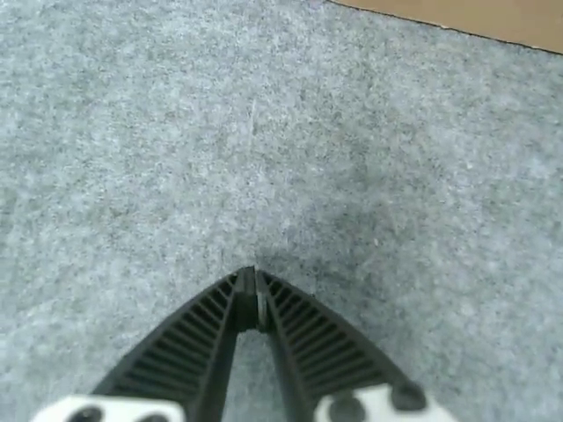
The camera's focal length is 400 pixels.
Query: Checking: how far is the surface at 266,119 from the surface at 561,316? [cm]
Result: About 14.5 cm
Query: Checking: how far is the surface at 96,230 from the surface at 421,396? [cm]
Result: About 12.5 cm
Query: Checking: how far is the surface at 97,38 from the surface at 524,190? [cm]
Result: About 20.0 cm
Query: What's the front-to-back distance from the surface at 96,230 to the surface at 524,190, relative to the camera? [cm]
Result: About 2.6 cm
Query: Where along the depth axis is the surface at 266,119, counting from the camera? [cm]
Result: About 17.5 cm
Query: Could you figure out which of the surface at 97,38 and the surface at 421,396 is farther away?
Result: The surface at 97,38
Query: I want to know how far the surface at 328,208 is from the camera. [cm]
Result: About 16.6 cm
